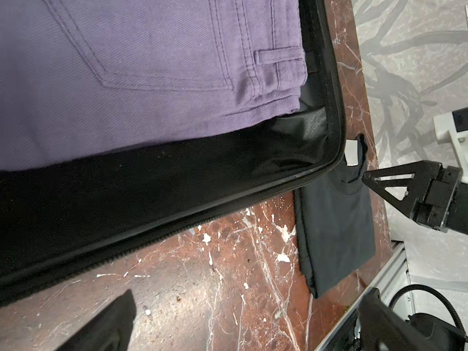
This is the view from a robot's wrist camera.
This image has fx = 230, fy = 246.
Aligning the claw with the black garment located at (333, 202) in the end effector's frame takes 6.6 inches right and 5.8 inches down.
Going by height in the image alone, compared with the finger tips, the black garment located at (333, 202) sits higher.
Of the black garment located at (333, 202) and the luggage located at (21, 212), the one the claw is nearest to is the luggage.
